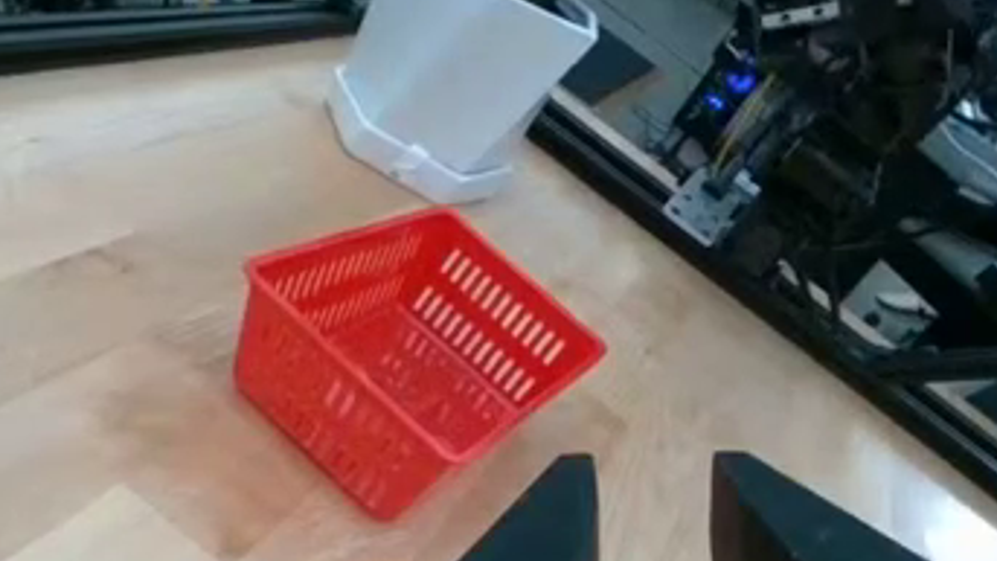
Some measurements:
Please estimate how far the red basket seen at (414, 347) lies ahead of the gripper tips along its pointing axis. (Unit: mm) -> It's 342 millimetres.
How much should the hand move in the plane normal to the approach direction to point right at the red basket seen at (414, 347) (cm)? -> Move 8.4 centimetres to the left and 12.0 centimetres down.
